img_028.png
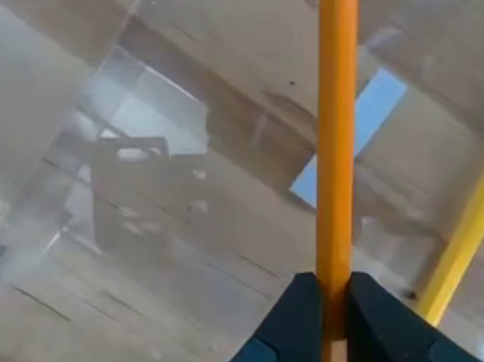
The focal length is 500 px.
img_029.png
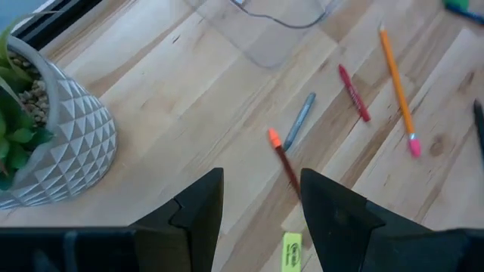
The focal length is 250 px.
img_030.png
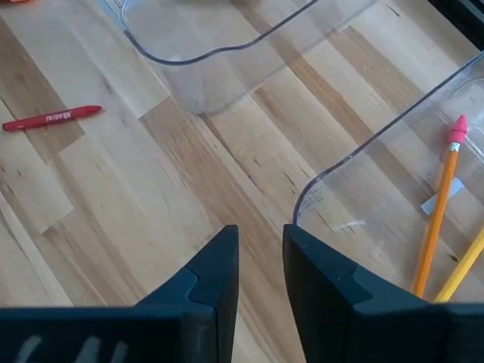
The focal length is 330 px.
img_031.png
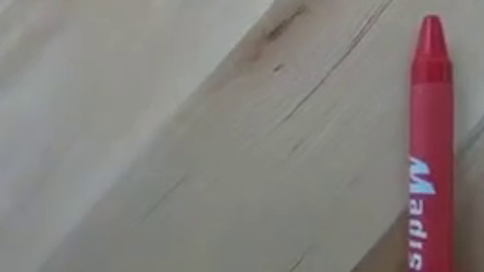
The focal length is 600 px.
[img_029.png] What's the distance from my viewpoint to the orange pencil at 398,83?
~34.5cm.
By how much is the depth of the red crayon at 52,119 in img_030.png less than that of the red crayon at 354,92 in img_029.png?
4.6cm.
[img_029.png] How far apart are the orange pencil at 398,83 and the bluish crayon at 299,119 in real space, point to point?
~16.0cm.
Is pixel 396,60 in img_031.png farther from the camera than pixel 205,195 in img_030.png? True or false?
False.
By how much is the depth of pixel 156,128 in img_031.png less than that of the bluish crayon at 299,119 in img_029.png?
21.6cm.
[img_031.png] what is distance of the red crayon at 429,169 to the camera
~8.7cm.
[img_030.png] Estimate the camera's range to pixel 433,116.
~28.7cm.
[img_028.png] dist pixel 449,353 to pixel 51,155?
~11.2cm.
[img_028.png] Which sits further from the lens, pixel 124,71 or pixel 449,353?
Pixel 124,71.
